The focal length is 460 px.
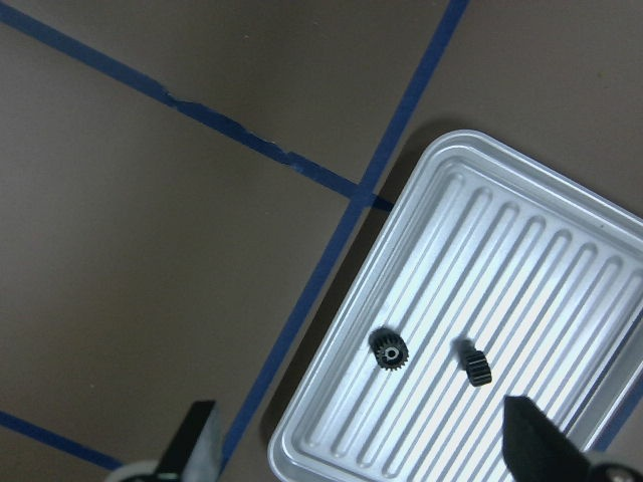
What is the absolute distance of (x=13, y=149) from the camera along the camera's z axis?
0.274m

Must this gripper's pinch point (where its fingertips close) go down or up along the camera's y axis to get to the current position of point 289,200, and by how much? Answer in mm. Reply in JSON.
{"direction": "up", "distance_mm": 83}

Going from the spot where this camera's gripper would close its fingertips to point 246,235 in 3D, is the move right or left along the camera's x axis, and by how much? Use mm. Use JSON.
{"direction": "left", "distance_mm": 61}

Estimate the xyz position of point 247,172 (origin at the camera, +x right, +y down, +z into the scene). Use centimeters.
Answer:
(-4.8, -4.0, 28.1)

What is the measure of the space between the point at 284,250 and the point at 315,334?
0.195 ft

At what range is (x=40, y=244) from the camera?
28.5 cm

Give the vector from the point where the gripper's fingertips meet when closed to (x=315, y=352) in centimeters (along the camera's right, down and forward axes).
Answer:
(-1.8, 1.3, 13.6)

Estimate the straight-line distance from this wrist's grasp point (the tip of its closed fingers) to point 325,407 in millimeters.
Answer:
160

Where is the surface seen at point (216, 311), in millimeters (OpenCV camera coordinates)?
(-71, 47, 297)

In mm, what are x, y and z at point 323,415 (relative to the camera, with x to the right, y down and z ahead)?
(-3, 119, 311)

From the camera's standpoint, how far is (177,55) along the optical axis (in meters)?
0.267

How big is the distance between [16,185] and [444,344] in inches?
11.19

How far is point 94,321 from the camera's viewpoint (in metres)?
0.296

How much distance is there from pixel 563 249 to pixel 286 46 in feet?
0.694

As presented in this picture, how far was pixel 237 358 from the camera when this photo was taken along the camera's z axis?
0.303 metres

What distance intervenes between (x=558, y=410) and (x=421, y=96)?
23.1cm

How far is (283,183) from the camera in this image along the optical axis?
283 millimetres

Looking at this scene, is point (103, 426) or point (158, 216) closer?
point (158, 216)

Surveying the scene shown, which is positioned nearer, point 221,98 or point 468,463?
point 221,98

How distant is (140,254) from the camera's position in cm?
28.8

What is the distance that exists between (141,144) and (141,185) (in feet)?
0.080

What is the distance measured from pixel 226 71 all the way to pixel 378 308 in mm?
171

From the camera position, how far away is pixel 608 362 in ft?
1.025

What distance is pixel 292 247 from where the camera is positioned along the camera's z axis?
0.290 m

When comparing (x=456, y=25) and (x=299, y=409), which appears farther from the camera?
(x=299, y=409)
